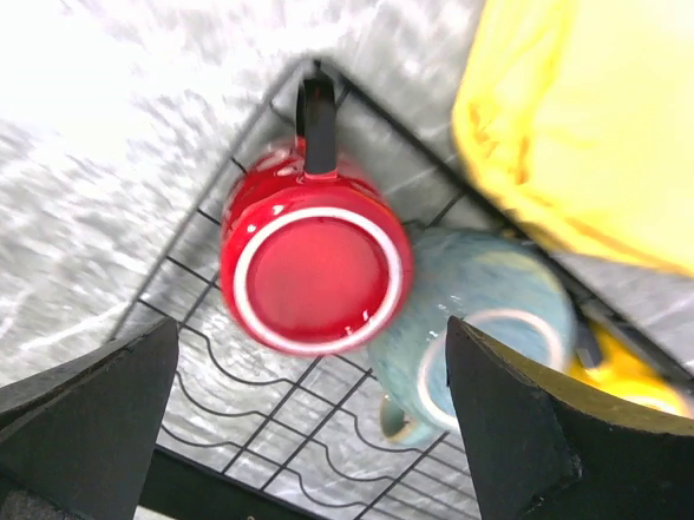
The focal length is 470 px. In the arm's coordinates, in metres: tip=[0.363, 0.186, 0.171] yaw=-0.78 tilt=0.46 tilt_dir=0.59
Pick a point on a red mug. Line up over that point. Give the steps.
Red mug: pixel (314, 264)
Spot straight below the gripper: (302, 270)
Error right in the picture ≈ 0.005 m
Error up in the picture ≈ 0.002 m
Picture right, in the arm's axes = (cos(yaw), sin(yaw)) = (cos(-0.78), sin(-0.78)) = (0.711, -0.703)
Picture up, in the arm's axes = (-sin(yaw), cos(yaw)) = (0.703, 0.711)
Move = error right × picture right + error up × picture up = 0.005 × (0.711, -0.703) + 0.002 × (0.703, 0.711) = (0.005, -0.002) m
Goal = tip + move = (0.363, 0.186) + (0.005, -0.002) = (0.368, 0.184) m
Length of the move = √(0.005² + (-0.002)²) = 0.005 m
Lined up before the move (within 0.02 m)? 0.005 < 0.02, so yes
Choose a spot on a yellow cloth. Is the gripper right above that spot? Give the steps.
Yellow cloth: pixel (588, 109)
Spot straight below the gripper: (302, 270)
Error right in the picture ≈ 0.159 m
Error up in the picture ≈ 0.055 m
Picture right, in the arm's axes = (cos(yaw), sin(yaw)) = (cos(-0.78), sin(-0.78)) = (0.711, -0.703)
Picture up, in the arm's axes = (-sin(yaw), cos(yaw)) = (0.703, 0.711)
Move = error right × picture right + error up × picture up = 0.159 × (0.711, -0.703) + 0.055 × (0.703, 0.711) = (0.152, -0.073) m
Goal = tip + move = (0.363, 0.186) + (0.152, -0.073) = (0.515, 0.113) m
Length of the move = √(0.152² + (-0.073)²) = 0.169 m
Lined up (within 0.02 m)? 0.169 ≥ 0.02, so no
